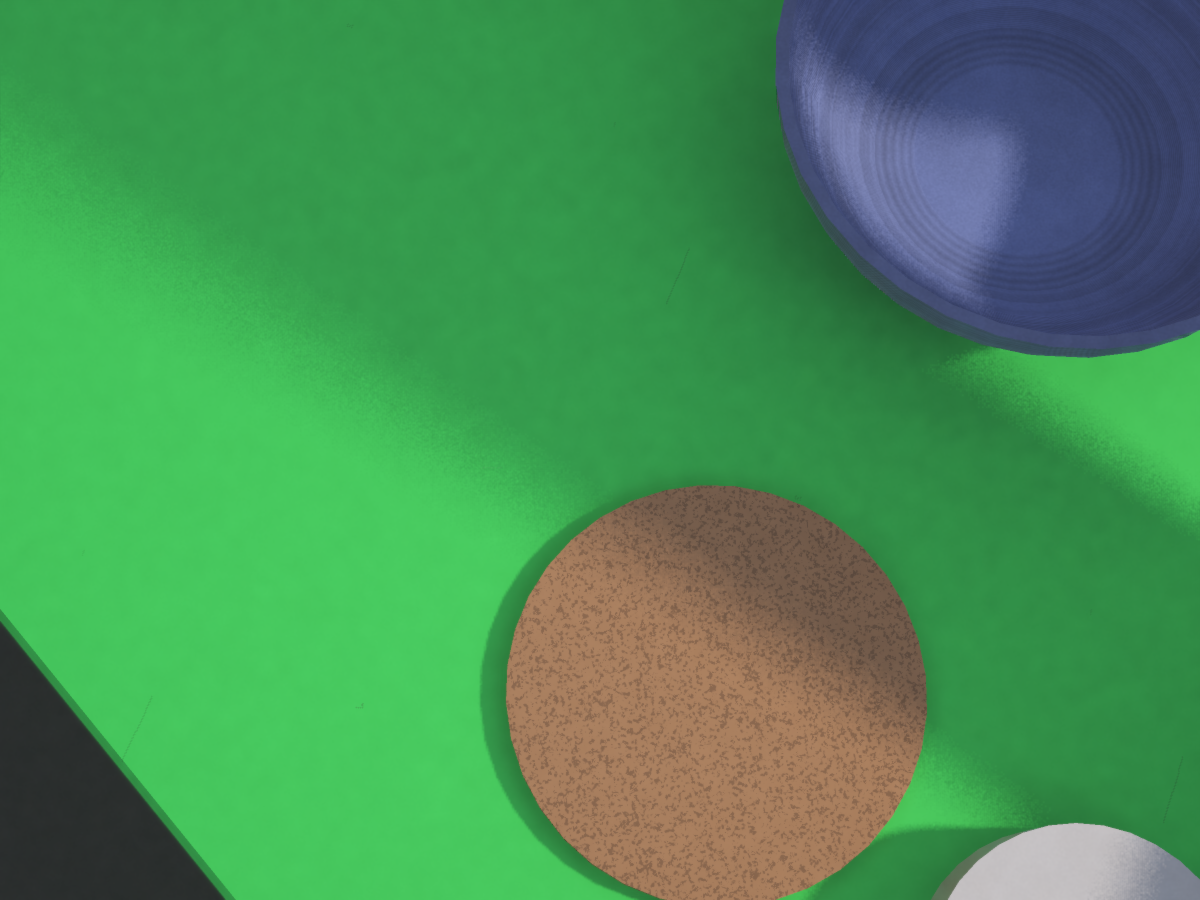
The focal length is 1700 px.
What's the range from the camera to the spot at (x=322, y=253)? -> 42.9 cm
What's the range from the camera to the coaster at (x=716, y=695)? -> 39.6 cm
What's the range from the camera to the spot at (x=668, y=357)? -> 42.3 cm
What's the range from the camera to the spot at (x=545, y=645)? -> 39.9 cm
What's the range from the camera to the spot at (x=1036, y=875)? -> 37.2 cm
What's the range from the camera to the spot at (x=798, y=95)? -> 41.0 cm
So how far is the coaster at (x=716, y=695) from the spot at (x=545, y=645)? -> 4.2 cm
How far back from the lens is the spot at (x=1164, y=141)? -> 43.5 cm
